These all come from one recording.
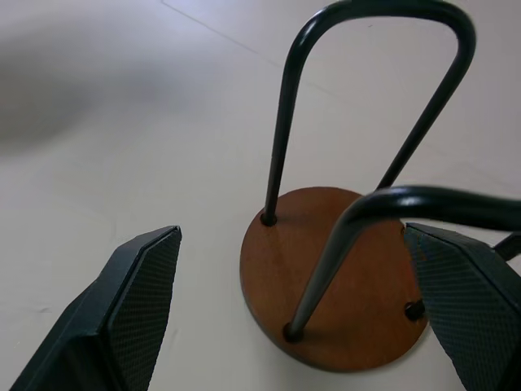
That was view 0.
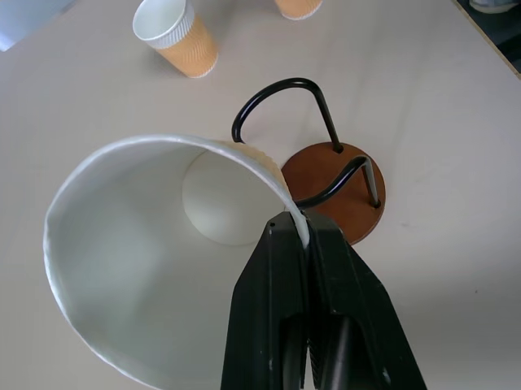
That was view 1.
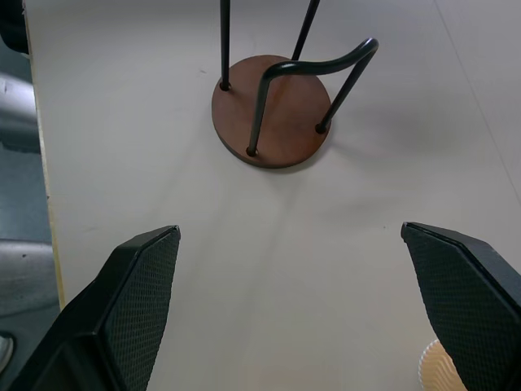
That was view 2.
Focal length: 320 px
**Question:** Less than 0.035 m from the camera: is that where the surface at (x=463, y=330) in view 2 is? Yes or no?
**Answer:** no

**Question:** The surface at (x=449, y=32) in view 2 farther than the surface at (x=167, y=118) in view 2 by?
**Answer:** 0.056 m

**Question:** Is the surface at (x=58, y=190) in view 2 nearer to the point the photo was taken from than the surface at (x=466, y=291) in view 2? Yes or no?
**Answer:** no

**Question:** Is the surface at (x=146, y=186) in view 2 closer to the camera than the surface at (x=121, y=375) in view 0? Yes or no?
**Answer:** no

